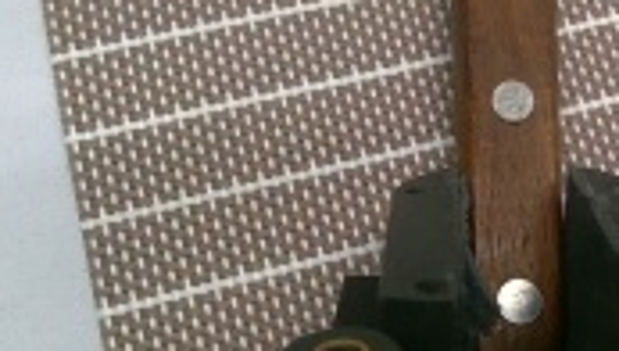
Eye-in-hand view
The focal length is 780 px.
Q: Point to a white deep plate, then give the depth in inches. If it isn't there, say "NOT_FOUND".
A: NOT_FOUND
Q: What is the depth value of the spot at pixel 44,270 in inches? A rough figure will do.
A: 5 inches
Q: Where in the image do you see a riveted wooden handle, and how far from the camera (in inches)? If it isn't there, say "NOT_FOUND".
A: 506,48, 4 inches
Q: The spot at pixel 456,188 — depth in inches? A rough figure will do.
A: 4 inches
